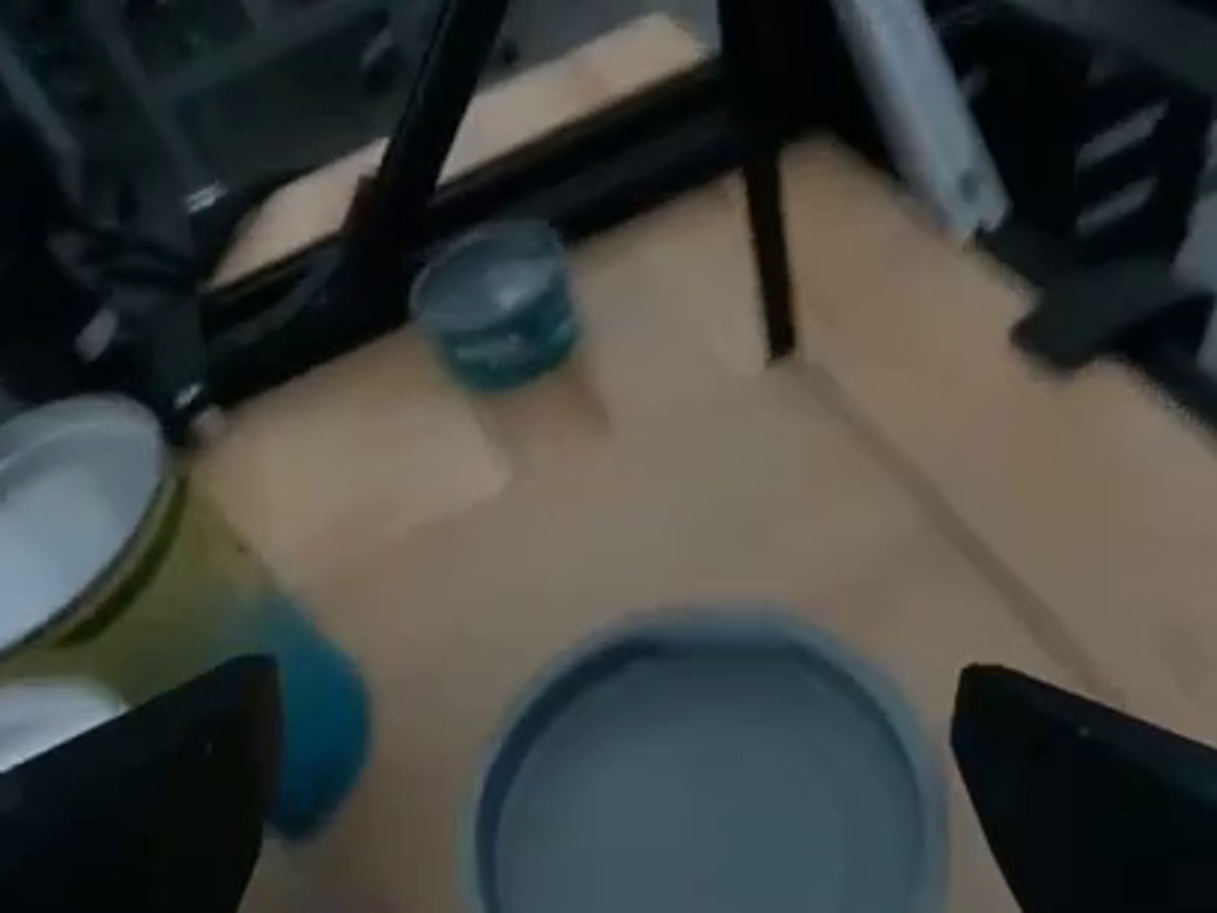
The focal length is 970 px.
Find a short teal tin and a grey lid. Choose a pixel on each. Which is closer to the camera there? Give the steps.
Short teal tin: pixel (493, 308), depth ≈ 37.9 cm
Grey lid: pixel (16, 526), depth ≈ 18.6 cm
Comparison: 18.6 < 37.9
Closer to the camera: grey lid
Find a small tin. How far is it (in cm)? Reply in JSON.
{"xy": [34, 714], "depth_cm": 15.1}
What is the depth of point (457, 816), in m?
0.231
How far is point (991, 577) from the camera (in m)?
0.228
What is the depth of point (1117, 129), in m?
0.476
